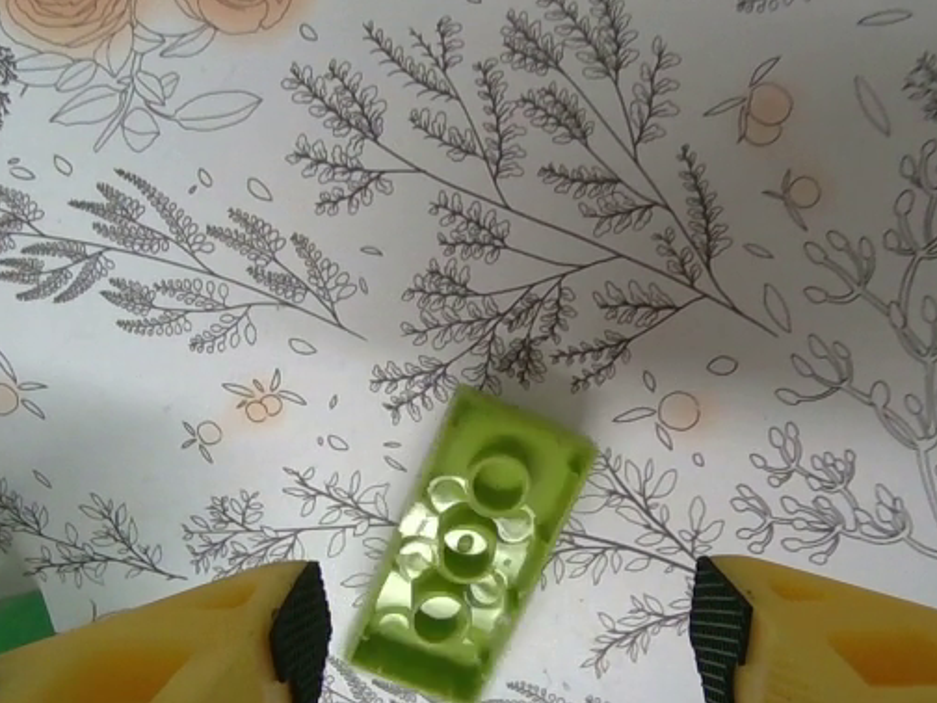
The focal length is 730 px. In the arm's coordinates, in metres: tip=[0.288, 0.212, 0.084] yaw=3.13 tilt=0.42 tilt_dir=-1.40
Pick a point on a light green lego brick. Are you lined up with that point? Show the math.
Light green lego brick: at (502, 478)
Spot straight below the gripper: (528, 486)
Offset right in the picture ~ -0.005 m
Offset up in the picture ~ 0.002 m
Picture right, in the arm's axes = (cos(yaw), sin(yaw)) = (cos(3.13), sin(3.13)) = (-1.000, 0.012)
Picture up, in the arm's axes = (-sin(yaw), cos(yaw)) = (-0.012, -1.000)
Move = offset right * picture right + offset up * picture up = -0.005 * (-1.000, 0.012) + 0.002 * (-0.012, -1.000) = (0.005, -0.002) m
Goal = tip + move = (0.288, 0.212) + (0.005, -0.002) = (0.293, 0.210) m
Distance to move = sqrt(0.005**2 + (-0.002)**2) = 0.005 m
Lined up (within 0.02 m)? 0.005 < 0.02, so yes
